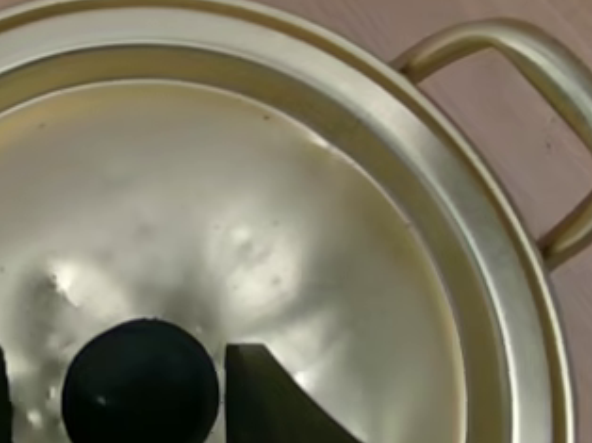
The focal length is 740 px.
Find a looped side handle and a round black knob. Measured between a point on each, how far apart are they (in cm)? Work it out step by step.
Looped side handle: at (577, 95), depth ~ 14.0 cm
Round black knob: at (140, 387), depth ~ 11.7 cm
Gap in the image plane ~ 9.6 cm
Depth gap = 14.0 - 11.7 = 2.3 cm
Straight-line distance = sqrt(gap in the image plane**2 + depth gap**2) = sqrt(9.6**2 + 2.3**2) = 9.9 cm
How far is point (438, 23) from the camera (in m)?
0.243
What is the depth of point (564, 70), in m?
0.141
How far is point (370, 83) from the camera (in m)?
0.160
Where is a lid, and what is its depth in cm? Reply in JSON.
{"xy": [87, 163], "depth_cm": 16.2}
